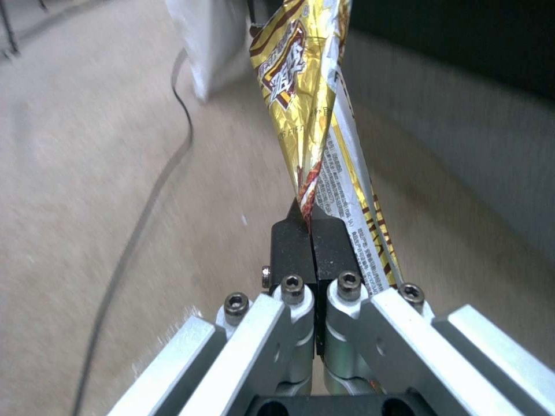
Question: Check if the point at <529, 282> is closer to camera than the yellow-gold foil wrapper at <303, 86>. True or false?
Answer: false

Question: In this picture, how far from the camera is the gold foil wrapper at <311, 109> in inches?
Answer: That's 5.2 inches.

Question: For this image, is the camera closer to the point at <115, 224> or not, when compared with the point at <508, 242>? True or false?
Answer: false

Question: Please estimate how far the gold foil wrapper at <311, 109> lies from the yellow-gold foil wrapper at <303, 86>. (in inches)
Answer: Just about 0.5 inches.

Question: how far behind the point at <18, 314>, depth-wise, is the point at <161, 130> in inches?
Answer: Roughly 11.1 inches farther from the camera.

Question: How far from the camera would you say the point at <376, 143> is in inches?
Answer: I'd say 23.7 inches.

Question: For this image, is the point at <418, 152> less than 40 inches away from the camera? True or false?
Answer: true

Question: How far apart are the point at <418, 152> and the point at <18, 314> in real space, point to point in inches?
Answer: Just about 31.4 inches.

